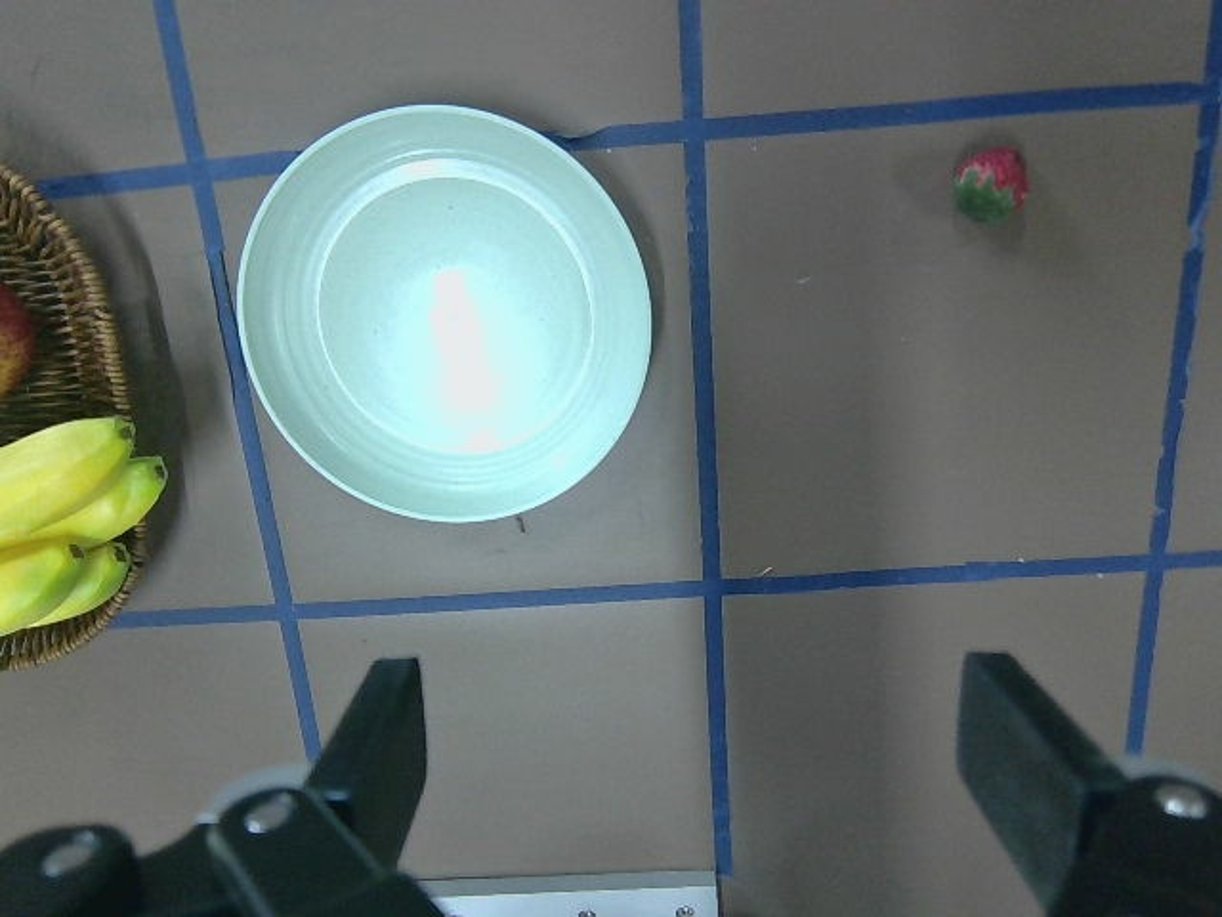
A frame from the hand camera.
Question: Compare the true physical dimensions of the plate @ [443, 291] and the small red strawberry @ [990, 180]. Which is smaller?
Answer: small red strawberry

Question: Horizontally in the image, is the plate @ [443, 291] on the left or the right of the small red strawberry @ [990, 180]?
Answer: left

